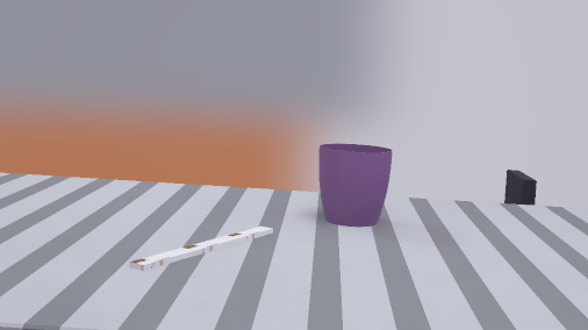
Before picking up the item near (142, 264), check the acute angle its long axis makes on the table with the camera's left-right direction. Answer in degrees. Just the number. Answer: 59
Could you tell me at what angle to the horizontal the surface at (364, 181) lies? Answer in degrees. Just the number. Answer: 85
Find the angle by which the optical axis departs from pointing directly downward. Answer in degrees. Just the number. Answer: 82
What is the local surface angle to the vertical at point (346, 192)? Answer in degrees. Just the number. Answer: 8
